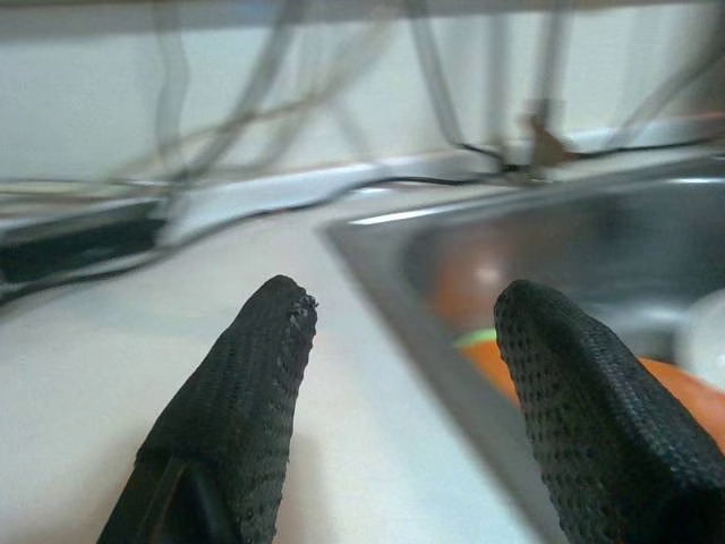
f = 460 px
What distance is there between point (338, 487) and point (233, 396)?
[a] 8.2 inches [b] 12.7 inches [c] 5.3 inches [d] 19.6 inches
[c]
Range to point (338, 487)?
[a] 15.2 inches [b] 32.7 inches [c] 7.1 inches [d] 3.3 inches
[c]
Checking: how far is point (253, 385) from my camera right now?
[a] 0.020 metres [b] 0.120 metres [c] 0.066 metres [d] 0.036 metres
[c]
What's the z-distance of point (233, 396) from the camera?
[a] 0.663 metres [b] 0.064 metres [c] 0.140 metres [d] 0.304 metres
[b]
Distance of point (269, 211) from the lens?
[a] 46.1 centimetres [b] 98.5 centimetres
[a]
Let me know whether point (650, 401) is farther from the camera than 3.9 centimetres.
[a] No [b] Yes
[b]
